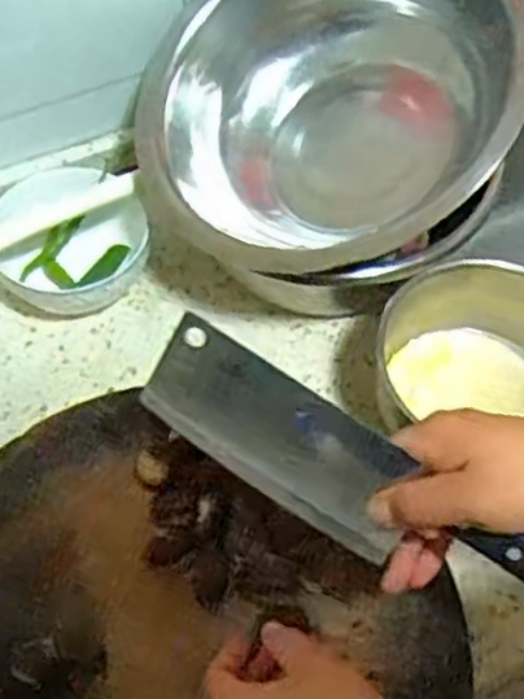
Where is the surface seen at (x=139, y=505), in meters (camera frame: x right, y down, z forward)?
(-0.083, 0.105, 0.586)

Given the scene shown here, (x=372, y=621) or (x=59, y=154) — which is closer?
(x=372, y=621)

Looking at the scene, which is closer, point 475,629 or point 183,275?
point 475,629

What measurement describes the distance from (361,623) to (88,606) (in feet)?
0.573

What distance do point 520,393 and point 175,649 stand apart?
337 millimetres

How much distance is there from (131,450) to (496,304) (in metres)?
0.304

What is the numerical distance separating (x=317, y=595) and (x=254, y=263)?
23.3cm

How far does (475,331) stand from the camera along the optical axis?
70.4cm

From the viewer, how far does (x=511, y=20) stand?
620mm

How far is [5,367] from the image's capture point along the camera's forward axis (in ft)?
2.303

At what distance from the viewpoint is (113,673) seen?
54.1 centimetres

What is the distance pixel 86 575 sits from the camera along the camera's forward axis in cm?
56.3

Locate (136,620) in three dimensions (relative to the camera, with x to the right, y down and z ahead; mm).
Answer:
(-80, 172, 555)

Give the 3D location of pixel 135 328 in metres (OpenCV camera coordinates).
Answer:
(-0.106, -0.018, 0.724)

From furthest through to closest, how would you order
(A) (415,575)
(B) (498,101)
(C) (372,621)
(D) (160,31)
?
(D) (160,31), (B) (498,101), (C) (372,621), (A) (415,575)

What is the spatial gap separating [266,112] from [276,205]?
0.281 ft

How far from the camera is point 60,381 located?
0.695 metres

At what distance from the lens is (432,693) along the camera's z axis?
540mm

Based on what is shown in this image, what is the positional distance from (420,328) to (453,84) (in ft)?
0.650

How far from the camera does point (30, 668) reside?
0.534 m

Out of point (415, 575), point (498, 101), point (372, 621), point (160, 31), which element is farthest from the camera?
point (160, 31)

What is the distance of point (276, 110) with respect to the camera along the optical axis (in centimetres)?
75.1

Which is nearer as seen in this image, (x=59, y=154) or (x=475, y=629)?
(x=475, y=629)
